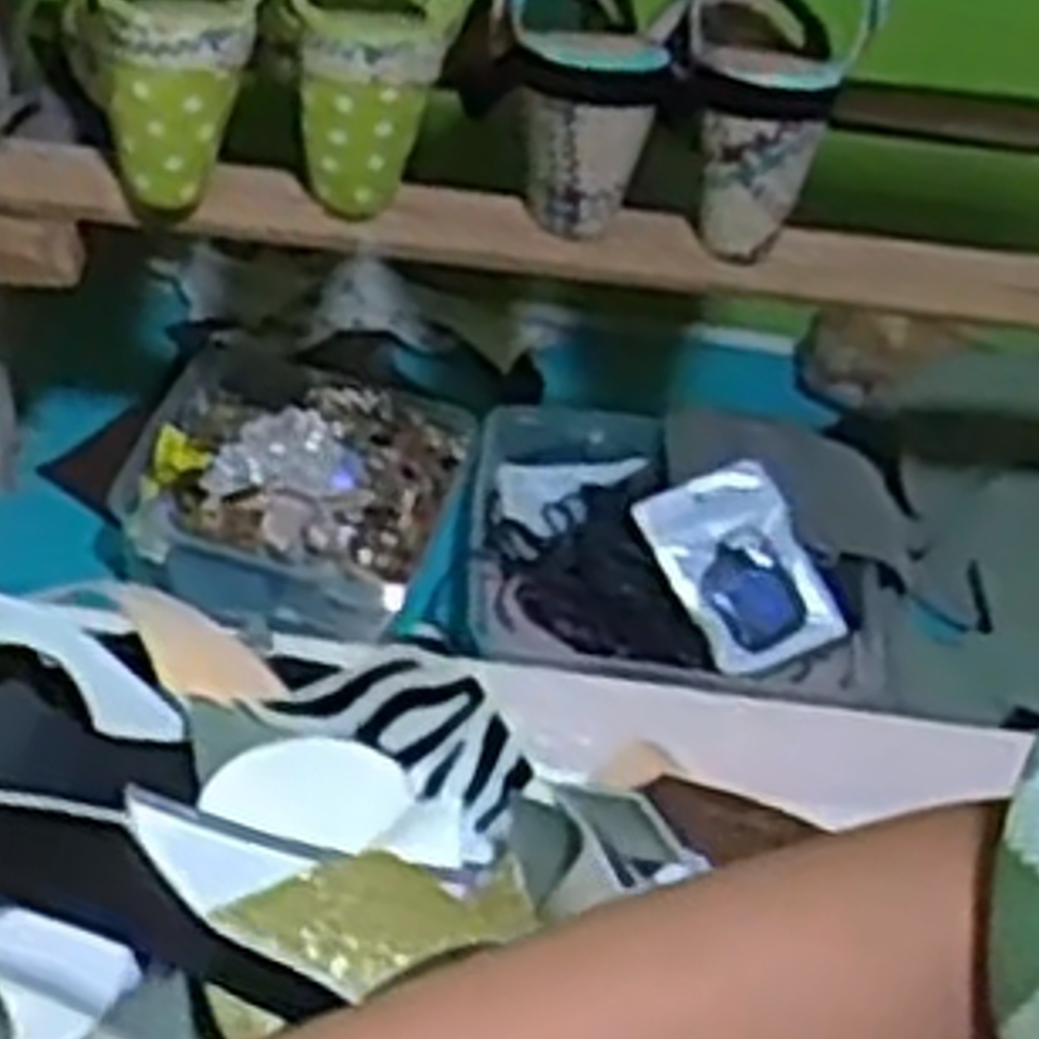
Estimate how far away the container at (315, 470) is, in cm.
109.5
